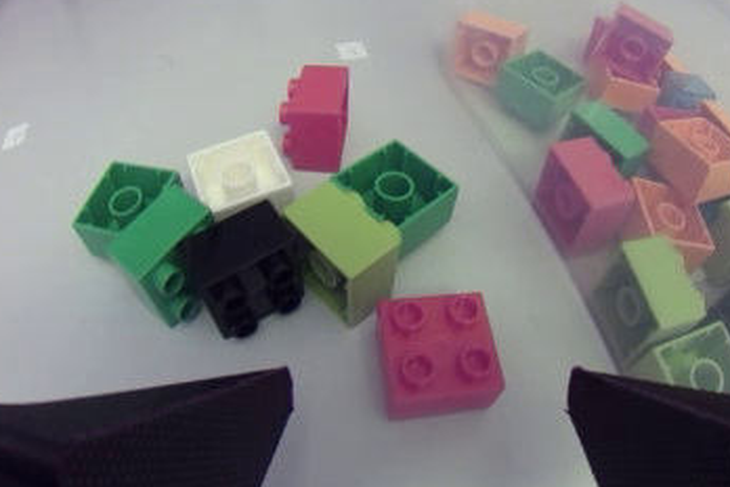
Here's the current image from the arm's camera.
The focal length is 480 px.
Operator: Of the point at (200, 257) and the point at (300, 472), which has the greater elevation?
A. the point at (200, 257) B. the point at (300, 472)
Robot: A
